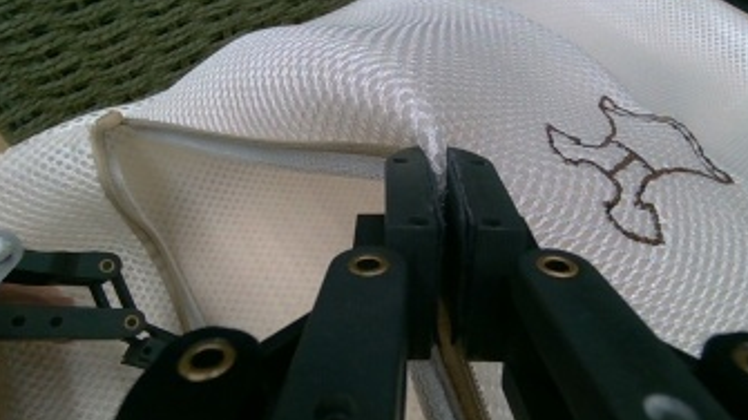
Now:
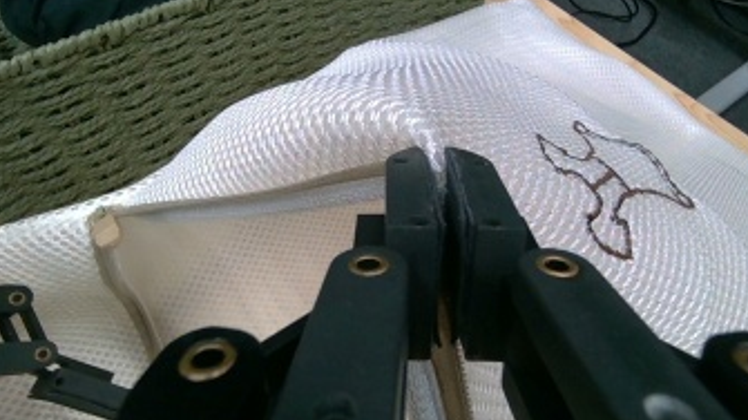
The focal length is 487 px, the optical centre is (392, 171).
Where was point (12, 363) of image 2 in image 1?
moved
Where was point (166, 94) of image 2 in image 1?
[192, 2]
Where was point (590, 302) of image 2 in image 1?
on the gripper
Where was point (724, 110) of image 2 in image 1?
out of view
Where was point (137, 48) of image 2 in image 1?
out of view
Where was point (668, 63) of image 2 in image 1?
hidden
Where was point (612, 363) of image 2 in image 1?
on the gripper
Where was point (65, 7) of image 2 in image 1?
out of view
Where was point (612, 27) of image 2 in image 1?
hidden
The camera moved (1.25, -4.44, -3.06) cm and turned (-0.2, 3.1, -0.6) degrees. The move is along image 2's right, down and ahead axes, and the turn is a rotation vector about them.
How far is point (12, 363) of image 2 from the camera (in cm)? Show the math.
In image 1: it moved, so can't triangulate
Estimated depth ≈ 17.2 cm
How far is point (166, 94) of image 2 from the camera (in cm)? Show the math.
In image 1: (192, 2)
Lens distortion: small
Without the rotation = (192, 2) rotated by (0.2, -3.1, 0.6) degrees = (162, -6)
Disparity in y = -6 - 94 = -100 px
Pixels from centre = -6 - 171 = -177 px
Depth = (focal length × move down - pixels from centre × move ahead) / disparity = (487 × (-4.44) - (-177) × (-3.06)) / (-100) = (-2162.28 - 541.62) / (-100) = -2703.9 / (-100) = 27.0 cm
